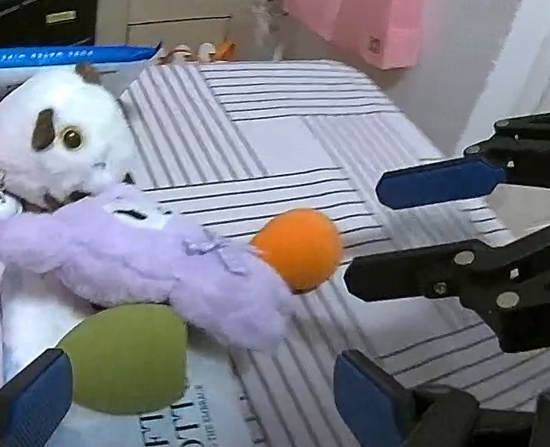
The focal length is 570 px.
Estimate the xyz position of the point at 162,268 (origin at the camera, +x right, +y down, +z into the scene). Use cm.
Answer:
(-4.0, 1.6, 20.0)

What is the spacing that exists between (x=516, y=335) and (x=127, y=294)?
133mm

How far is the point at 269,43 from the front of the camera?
4.085 feet

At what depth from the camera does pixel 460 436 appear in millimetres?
88

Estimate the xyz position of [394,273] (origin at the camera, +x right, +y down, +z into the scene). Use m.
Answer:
(0.045, 0.019, 0.210)

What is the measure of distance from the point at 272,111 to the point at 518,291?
281 millimetres

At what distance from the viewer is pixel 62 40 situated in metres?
0.874

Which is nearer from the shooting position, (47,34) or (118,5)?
(47,34)

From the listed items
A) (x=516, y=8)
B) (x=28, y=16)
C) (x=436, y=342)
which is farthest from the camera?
(x=28, y=16)

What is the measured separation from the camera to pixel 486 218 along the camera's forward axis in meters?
0.389

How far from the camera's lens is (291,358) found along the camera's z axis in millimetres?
265

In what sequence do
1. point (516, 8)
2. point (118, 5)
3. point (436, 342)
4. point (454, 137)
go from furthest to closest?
point (118, 5) → point (454, 137) → point (516, 8) → point (436, 342)

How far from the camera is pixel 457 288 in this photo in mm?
192

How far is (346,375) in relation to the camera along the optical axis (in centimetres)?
13.9

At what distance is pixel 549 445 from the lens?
0.079 m

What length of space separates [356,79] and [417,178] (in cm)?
26.1

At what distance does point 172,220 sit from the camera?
0.221 meters

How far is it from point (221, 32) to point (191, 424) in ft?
4.081

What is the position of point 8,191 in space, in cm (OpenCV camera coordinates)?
(-13.6, -1.7, 26.9)

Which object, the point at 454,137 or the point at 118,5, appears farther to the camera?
the point at 118,5

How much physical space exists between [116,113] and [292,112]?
0.179 metres

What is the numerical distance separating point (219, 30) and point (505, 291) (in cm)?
126.1

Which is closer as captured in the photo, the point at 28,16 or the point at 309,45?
the point at 28,16
